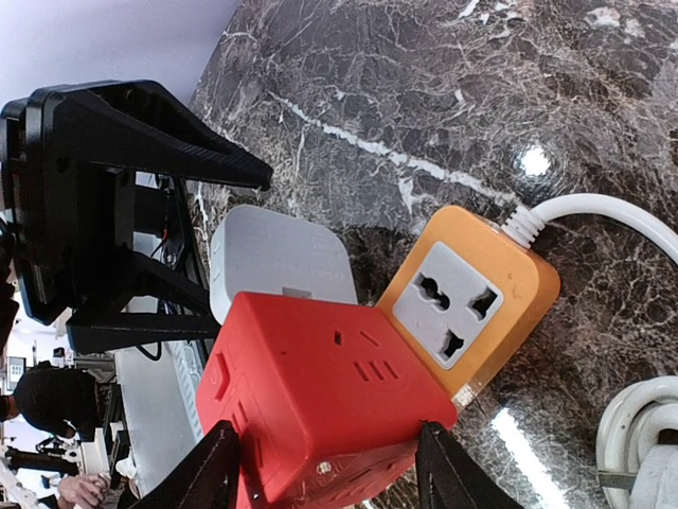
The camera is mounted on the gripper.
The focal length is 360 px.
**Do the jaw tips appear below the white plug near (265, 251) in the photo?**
yes

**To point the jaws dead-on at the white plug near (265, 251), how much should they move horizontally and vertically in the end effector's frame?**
left by 2.6 centimetres, up by 2.7 centimetres

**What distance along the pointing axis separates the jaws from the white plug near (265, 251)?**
6.7 centimetres

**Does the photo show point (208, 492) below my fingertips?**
yes

